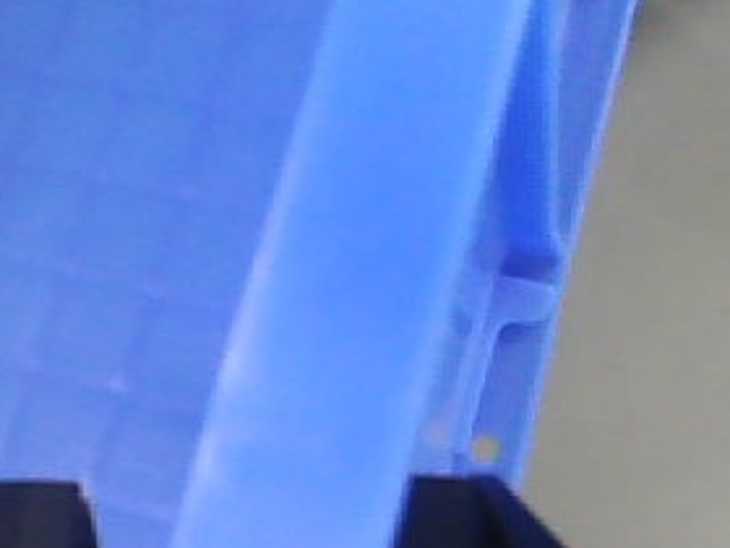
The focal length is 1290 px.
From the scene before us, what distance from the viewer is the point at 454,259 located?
5.10 inches

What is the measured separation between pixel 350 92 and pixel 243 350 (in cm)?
3.1

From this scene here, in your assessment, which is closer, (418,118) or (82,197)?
(418,118)

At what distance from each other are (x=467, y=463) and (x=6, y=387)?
3.88 inches

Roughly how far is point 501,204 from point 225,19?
0.084m

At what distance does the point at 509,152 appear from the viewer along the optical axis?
9.00 inches

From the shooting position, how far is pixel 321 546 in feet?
0.343

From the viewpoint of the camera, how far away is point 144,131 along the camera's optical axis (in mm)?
286

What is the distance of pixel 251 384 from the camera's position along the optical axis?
11.7cm

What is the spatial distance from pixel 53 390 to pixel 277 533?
0.169m

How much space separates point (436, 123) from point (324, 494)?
43 mm

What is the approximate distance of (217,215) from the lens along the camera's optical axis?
0.292 metres

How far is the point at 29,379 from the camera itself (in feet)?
0.861

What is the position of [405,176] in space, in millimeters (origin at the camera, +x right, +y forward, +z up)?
(4, 130, 10)

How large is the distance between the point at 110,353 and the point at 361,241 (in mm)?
159

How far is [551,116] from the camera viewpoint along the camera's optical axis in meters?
0.217

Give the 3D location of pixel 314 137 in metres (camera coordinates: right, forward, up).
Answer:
(-0.005, 0.132, 0.014)

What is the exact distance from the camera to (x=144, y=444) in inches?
10.98

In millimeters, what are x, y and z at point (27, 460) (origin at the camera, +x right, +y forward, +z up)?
(-70, 263, -39)

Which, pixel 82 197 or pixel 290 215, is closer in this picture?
pixel 290 215
